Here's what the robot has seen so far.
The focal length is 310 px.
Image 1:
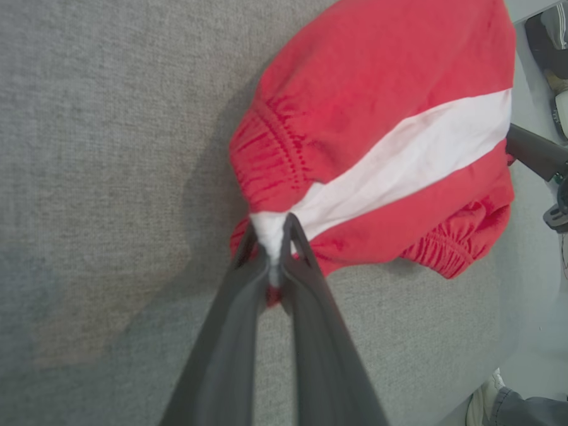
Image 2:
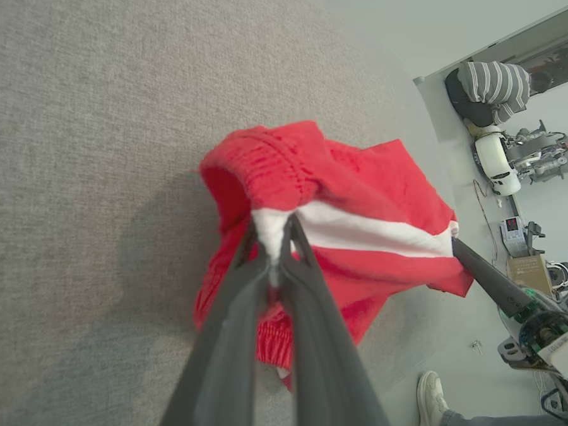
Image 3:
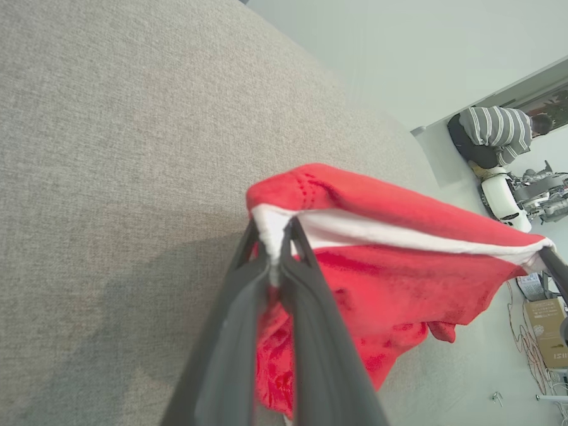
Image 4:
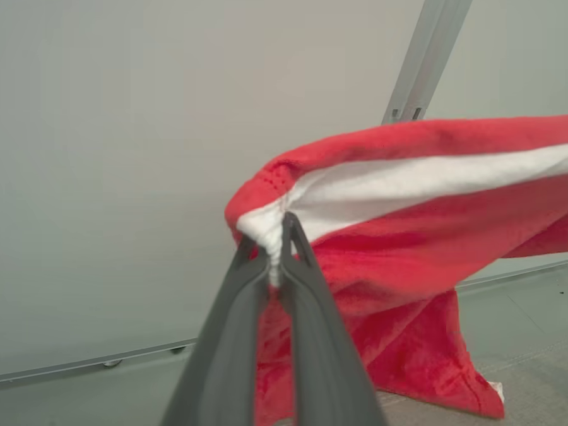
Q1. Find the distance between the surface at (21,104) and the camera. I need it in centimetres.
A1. 22.7 centimetres

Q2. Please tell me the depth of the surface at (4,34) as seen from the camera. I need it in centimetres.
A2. 19.6 centimetres

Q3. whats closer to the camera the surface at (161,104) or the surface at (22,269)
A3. the surface at (161,104)

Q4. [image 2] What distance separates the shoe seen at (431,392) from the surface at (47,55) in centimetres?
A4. 117.0 centimetres

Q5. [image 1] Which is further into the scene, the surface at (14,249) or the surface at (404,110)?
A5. the surface at (404,110)

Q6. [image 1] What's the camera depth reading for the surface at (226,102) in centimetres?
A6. 11.5 centimetres

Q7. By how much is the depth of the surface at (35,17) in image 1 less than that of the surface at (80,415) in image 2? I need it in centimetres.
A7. 3.1 centimetres

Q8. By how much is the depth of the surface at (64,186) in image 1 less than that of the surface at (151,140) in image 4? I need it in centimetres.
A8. 19.6 centimetres

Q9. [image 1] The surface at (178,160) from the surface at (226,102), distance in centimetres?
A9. 3.1 centimetres

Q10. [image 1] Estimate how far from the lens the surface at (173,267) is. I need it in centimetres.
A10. 9.9 centimetres

